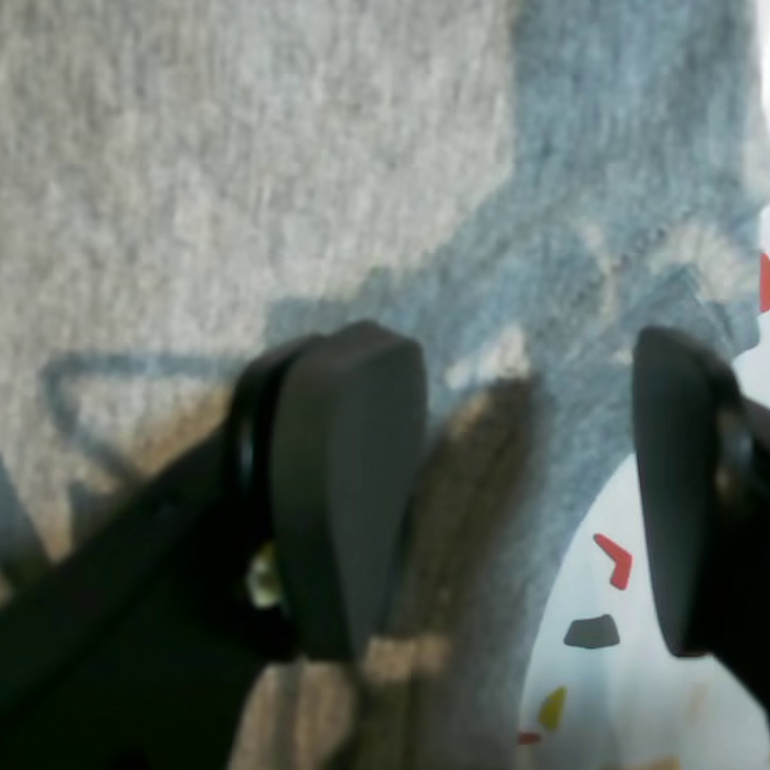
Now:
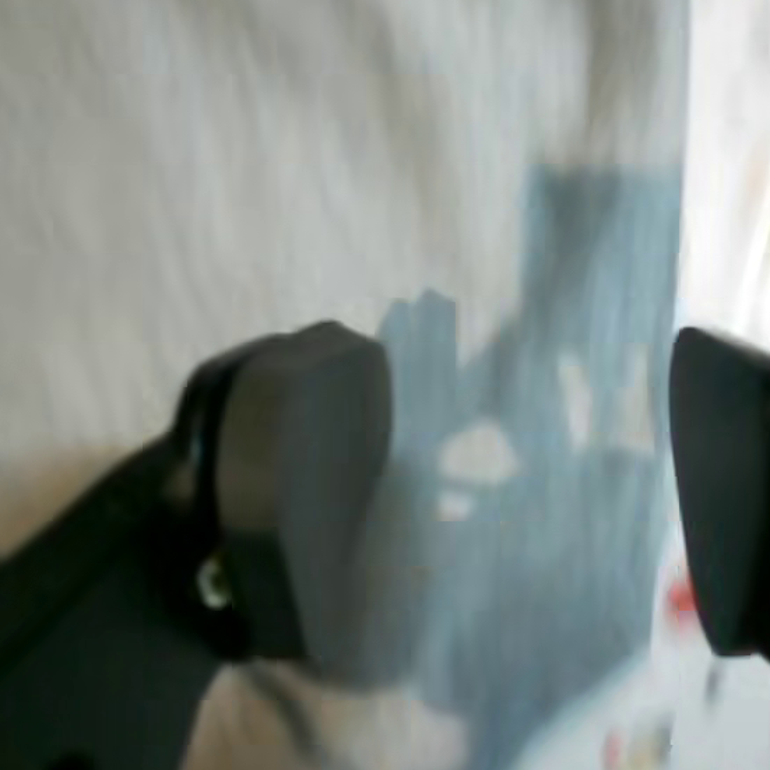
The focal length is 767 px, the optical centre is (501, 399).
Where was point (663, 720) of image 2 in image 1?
hidden
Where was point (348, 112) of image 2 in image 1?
out of view
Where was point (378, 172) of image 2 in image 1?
out of view
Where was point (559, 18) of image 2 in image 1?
out of view
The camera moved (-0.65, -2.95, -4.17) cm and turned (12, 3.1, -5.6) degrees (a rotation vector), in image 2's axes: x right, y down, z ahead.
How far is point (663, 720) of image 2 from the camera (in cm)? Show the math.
In image 1: hidden, so can't triangulate
Estimated depth ≈ 18.9 cm
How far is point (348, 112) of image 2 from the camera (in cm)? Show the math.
In image 1: out of view, so can't triangulate
Estimated depth ≈ 17.5 cm
